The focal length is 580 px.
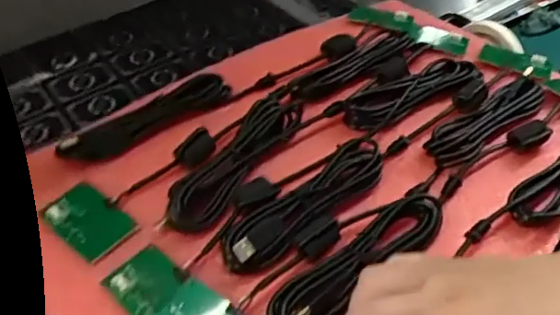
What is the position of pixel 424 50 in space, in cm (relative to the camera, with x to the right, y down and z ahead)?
(14.2, -10.6, 57.4)

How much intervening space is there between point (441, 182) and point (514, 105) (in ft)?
0.386

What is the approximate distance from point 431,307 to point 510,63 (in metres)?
0.384

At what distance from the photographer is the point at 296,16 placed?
0.883 m

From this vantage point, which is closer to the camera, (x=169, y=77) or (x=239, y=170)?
(x=239, y=170)

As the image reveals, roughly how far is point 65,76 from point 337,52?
0.414 metres

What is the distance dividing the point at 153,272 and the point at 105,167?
11.2 centimetres

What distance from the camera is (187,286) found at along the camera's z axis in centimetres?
38.1

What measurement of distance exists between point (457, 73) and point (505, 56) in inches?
3.17

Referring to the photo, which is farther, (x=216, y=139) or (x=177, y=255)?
(x=216, y=139)

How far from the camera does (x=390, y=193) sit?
1.458ft

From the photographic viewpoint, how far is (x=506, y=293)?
0.855 ft

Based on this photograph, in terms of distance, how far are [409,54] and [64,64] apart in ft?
1.662

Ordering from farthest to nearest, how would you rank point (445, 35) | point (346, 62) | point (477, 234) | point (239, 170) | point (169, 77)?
1. point (169, 77)
2. point (445, 35)
3. point (346, 62)
4. point (239, 170)
5. point (477, 234)

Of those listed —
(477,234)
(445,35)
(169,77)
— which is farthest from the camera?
(169,77)

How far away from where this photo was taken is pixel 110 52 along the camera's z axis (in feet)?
2.830

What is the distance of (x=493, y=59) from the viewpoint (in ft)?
1.877

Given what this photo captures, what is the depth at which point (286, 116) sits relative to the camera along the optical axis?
1.631 ft

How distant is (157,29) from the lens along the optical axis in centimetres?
87.9

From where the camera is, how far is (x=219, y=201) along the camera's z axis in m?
0.429

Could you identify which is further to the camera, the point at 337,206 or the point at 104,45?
the point at 104,45

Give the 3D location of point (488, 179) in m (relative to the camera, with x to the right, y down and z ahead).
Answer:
(0.164, 0.017, 0.459)

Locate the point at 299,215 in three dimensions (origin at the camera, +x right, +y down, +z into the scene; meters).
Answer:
(0.014, 0.041, 0.412)
